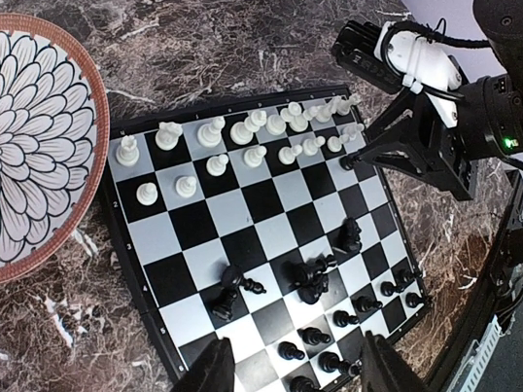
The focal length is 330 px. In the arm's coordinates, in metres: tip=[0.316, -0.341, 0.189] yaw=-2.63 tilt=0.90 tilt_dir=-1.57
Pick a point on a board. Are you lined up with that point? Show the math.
Board: pixel (269, 218)
Going straight down, the gripper lands at: (183, 313)
Offset right in the picture ≈ 0.068 m
Offset up in the picture ≈ 0.079 m
Picture right, in the arm's axes = (cos(yaw), sin(yaw)) = (cos(-2.63), sin(-2.63)) = (-0.872, -0.490)
Picture up, in the arm's axes = (-sin(yaw), cos(yaw)) = (0.490, -0.872)
Move = offset right · picture right + offset up · picture up = 0.068 · (-0.872, -0.490) + 0.079 · (0.490, -0.872) = (-0.021, -0.102) m
Target = tip + move = (0.316, -0.341) + (-0.021, -0.102) = (0.295, -0.443) m
Distance to move = √((-0.021)² + (-0.102)²) = 0.104 m
Lined up (within 0.02 m)? 0.104 ≥ 0.02, so no
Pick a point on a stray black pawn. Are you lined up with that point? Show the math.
Stray black pawn: pixel (342, 319)
Going straight down, the gripper lands at: (183, 313)
Offset right in the picture ≈ 0.138 m
Offset up in the picture ≈ -0.010 m
Picture right, in the arm's axes = (cos(yaw), sin(yaw)) = (cos(-2.63), sin(-2.63)) = (-0.872, -0.490)
Picture up, in the arm's axes = (-sin(yaw), cos(yaw)) = (0.490, -0.872)
Move = offset right · picture right + offset up · picture up = 0.138 · (-0.872, -0.490) + (-0.010) · (0.490, -0.872) = (-0.125, -0.059) m
Target = tip + move = (0.316, -0.341) + (-0.125, -0.059) = (0.191, -0.400) m
Distance to move = √((-0.125)² + (-0.059)²) = 0.138 m
Lined up (within 0.02 m)? 0.138 ≥ 0.02, so no
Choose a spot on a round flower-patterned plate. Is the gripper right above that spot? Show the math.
Round flower-patterned plate: pixel (47, 95)
Going straight down, the gripper lands at: (183, 313)
Offset right in the picture ≈ -0.130 m
Offset up in the picture ≈ 0.152 m
Picture right, in the arm's axes = (cos(yaw), sin(yaw)) = (cos(-2.63), sin(-2.63)) = (-0.872, -0.490)
Picture up, in the arm's axes = (-sin(yaw), cos(yaw)) = (0.490, -0.872)
Move = offset right · picture right + offset up · picture up = -0.130 · (-0.872, -0.490) + 0.152 · (0.490, -0.872) = (0.188, -0.069) m
Target = tip + move = (0.316, -0.341) + (0.188, -0.069) = (0.504, -0.410) m
Distance to move = √(0.188² + (-0.069)²) = 0.200 m
Lined up (within 0.02 m)? 0.200 ≥ 0.02, so no
